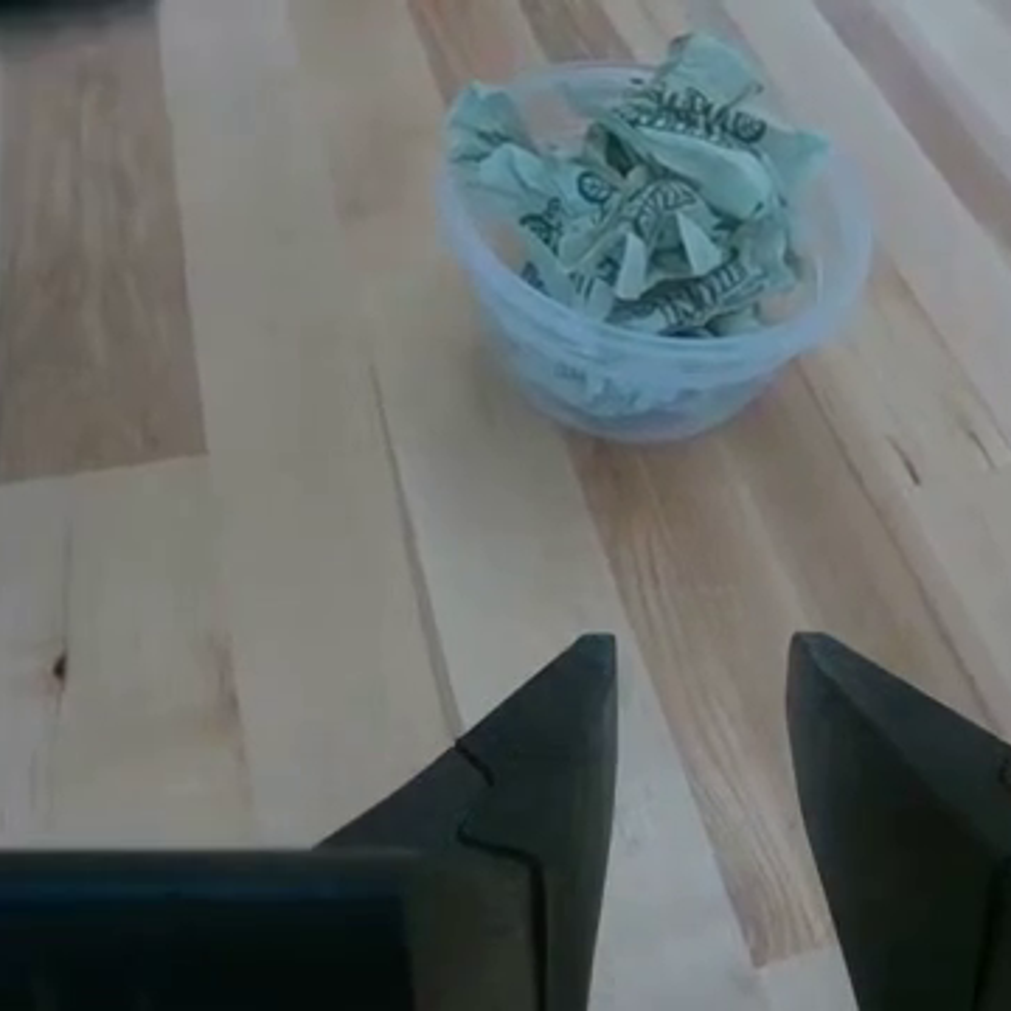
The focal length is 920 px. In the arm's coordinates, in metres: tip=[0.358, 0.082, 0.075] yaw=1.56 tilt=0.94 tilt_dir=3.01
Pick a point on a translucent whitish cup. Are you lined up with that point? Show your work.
Translucent whitish cup: pixel (644, 388)
Going straight down, the gripper lands at: (591, 847)
Gap right in the image ≈ 0.005 m
Gap up in the image ≈ 0.094 m
Image right, in the arm's axes = (cos(yaw), sin(yaw)) = (cos(1.56), sin(1.56)) = (0.011, 1.000)
Image up, in the arm's axes = (-sin(yaw), cos(yaw)) = (-1.000, 0.011)
Move = gap right × image right + gap up × image up = 0.005 × (0.011, 1.000) + 0.094 × (-1.000, 0.011) = (-0.094, 0.006) m
Goal = tip + move = (0.358, 0.082) + (-0.094, 0.006) = (0.264, 0.088) m
Distance to move = √((-0.094)² + 0.006²) = 0.094 m
Lined up (within 0.02 m)? 0.094 ≥ 0.02, so no
